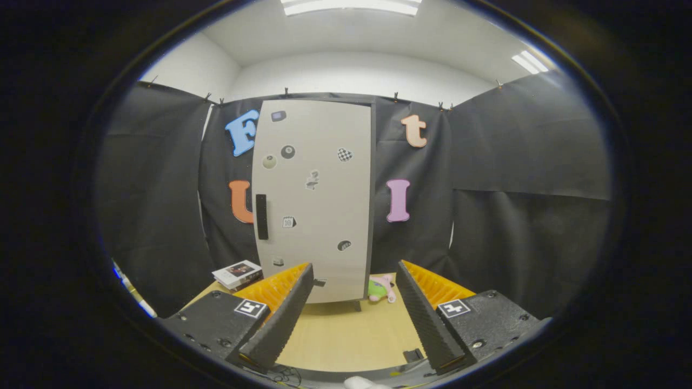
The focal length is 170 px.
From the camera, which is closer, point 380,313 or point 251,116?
point 380,313

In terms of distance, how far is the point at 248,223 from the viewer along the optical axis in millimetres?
931

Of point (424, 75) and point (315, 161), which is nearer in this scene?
point (315, 161)

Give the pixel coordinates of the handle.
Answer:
(261, 216)

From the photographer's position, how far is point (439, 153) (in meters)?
1.078

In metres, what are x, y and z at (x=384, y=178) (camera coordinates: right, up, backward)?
(0.208, 0.128, -1.063)

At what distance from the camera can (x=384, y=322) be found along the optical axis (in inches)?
20.47

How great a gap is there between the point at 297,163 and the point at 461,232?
112.5 cm

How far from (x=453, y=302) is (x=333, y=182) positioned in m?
0.392

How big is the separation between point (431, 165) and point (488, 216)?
55.6 centimetres

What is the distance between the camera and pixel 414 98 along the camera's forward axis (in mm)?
1064

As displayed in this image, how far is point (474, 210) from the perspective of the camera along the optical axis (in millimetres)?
909

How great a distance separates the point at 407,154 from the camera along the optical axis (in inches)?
42.09

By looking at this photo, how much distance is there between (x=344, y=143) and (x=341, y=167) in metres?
0.071

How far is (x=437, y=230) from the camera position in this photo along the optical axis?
1075 mm

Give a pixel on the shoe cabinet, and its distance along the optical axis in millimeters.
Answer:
(316,200), 424 millimeters

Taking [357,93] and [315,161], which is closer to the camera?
[315,161]

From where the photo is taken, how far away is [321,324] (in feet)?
1.685

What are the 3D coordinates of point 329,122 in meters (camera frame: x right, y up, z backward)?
(-0.057, 0.224, -0.418)
